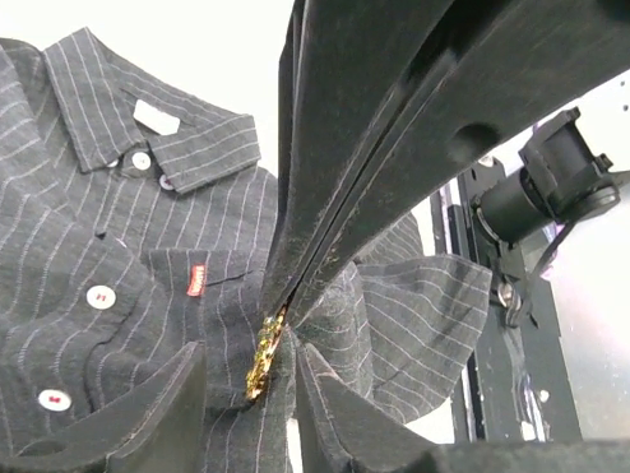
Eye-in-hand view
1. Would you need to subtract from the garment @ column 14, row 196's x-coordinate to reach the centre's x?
no
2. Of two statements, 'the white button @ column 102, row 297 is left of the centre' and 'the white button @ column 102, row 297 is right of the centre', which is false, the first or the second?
the second
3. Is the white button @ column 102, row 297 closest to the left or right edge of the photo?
left
